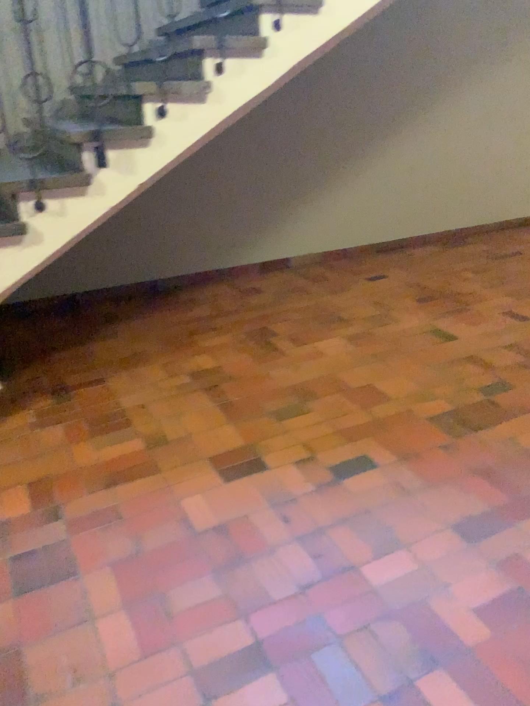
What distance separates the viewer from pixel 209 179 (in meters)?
4.55

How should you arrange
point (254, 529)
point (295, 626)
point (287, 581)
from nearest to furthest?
point (295, 626) → point (287, 581) → point (254, 529)

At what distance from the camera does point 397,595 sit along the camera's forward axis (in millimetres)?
1814

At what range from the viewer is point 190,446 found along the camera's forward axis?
2.61 metres

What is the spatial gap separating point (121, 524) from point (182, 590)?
41cm

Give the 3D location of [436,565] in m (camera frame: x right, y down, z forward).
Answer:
(0.57, 0.72, 1.92)

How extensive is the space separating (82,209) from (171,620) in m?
1.68

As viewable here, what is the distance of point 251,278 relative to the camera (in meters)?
4.73

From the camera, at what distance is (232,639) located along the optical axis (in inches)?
66.3

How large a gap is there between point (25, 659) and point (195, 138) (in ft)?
6.96

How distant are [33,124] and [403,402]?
286cm

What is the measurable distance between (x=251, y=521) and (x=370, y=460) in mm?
612

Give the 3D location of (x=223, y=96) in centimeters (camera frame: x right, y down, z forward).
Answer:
(-18, -113, 265)

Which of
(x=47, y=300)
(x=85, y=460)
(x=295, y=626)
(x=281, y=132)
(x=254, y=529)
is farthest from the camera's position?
(x=281, y=132)

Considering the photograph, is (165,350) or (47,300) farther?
(47,300)

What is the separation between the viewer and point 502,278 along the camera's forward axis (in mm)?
4484

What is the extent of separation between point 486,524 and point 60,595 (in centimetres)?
146

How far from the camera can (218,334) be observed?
3.77m

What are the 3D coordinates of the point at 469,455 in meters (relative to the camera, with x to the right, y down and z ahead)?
(0.87, 0.47, 2.48)

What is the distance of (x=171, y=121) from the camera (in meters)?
2.59

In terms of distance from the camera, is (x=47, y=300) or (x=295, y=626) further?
(x=47, y=300)

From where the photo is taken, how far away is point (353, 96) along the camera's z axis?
4699mm

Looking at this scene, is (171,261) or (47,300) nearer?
(47,300)
